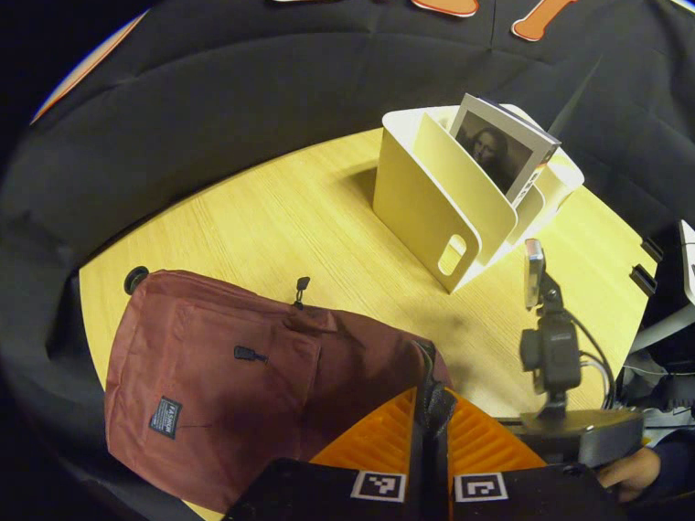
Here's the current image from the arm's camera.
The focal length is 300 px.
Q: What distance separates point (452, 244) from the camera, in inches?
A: 15.4in.
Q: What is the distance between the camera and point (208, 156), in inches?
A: 17.1in.
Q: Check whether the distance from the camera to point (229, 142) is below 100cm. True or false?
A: True.
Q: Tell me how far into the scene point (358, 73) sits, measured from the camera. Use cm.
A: 40.9cm.
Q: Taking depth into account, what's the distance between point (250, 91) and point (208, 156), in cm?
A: 14.5cm.
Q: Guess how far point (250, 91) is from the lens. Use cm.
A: 34.5cm.
